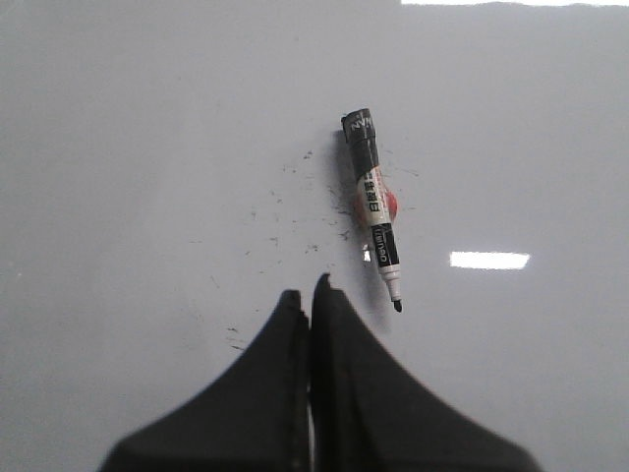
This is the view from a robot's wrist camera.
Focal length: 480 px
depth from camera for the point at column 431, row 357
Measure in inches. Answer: 13.0 in
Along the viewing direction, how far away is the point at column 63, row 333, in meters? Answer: 0.338 m
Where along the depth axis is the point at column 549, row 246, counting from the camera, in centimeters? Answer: 34.0 cm
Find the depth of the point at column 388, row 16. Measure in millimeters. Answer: 366 mm
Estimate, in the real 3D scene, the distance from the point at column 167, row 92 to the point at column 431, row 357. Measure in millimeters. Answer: 269 mm
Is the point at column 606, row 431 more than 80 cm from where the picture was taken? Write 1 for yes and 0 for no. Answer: 0
